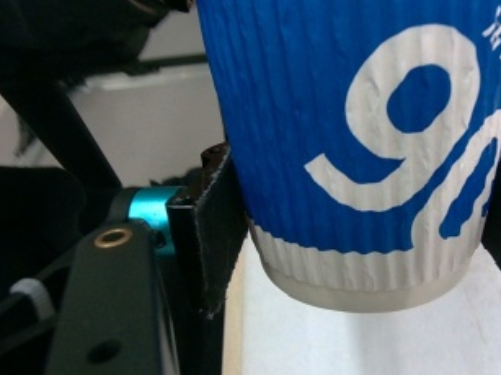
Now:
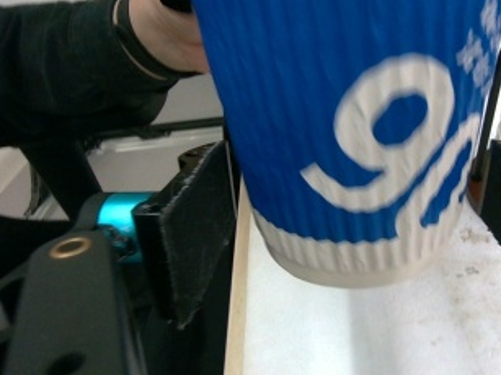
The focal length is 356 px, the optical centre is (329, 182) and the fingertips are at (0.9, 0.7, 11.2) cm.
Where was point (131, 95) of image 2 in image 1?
[116, 29]
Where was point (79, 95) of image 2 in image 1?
[58, 29]
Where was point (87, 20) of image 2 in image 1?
out of view
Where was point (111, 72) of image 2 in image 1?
[95, 4]
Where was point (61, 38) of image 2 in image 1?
out of view
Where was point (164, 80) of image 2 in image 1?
[153, 13]
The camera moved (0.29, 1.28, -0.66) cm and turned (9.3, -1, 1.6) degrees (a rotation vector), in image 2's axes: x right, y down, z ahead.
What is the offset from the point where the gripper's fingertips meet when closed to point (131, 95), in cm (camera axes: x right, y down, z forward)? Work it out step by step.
Same point in image 1: (116, 29)
Lens distortion: small
With the camera's turn undone = (116, 29) rotated by (-9.3, 1, -1.6) degrees = (132, 100)
Disparity in y = 100 − 95 = 5 px, too small to triangulate
Estimated depth ≈ 27.8 cm
Right of the camera = (x − centre x) × depth ÷ focal length = (131 − 329) × 27.8 ÷ 356 = -15.5 cm
Down from the camera = (y − centre y) × depth ÷ focal length = (95 − 182) × 27.8 ÷ 356 = -6.8 cm
From the fingertips = (right, down, depth) − fingertips = (-15.5, -6.8, 27.8) − (0.9, 0.7, 11.2) = (-16.4, -7.5, 16.6) cm
Between the fingers? no
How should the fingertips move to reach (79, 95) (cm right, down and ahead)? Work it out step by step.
Same point in image 1: (58, 29)
Lens distortion: small
With the camera's turn undone = (58, 29) rotated by (-9.3, 1, -1.6) degrees = (78, 102)
Disparity in y = 102 − 95 = 7 px, too small to triangulate
Estimated depth ≈ 27.1 cm
Right of the camera ≈ -19.3 cm
Down from the camera ≈ -6.7 cm
From the fingertips = (right, down, depth) − fingertips = (-19.3, -6.7, 27.1) − (0.9, 0.7, 11.2) = (-20.2, -7.4, 15.9) cm
Between the fingers? no
